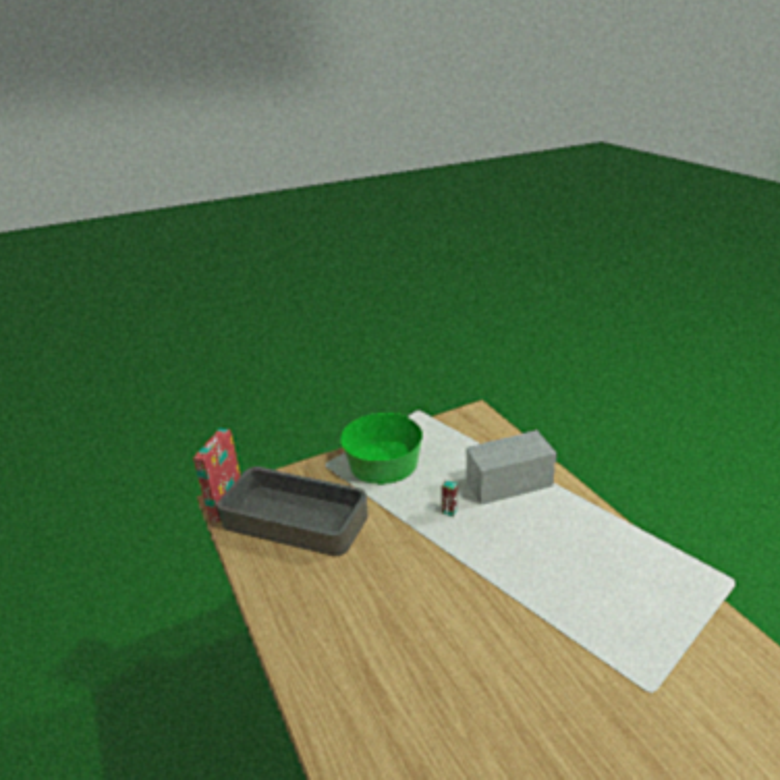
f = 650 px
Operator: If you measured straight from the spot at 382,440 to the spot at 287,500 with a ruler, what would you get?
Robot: 21.0 cm
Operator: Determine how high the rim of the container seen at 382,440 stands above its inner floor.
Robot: 5.4 cm
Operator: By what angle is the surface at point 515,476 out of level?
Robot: 89°
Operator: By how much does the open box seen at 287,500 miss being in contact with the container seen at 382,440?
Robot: 4.9 cm
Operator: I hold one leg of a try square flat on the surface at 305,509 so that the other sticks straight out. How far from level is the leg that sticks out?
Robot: 89°
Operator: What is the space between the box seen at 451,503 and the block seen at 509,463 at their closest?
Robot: 3.9 cm
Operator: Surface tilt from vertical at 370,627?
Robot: 90°
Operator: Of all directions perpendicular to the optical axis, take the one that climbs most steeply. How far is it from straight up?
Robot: 31°
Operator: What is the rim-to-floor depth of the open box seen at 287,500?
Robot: 3.6 cm
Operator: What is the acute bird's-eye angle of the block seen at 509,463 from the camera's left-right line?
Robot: 16°
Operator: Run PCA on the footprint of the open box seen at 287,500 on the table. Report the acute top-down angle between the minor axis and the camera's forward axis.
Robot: 22°
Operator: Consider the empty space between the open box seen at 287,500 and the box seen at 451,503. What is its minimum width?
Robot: 11.2 cm
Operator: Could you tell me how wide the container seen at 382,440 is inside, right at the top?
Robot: 13.4 cm
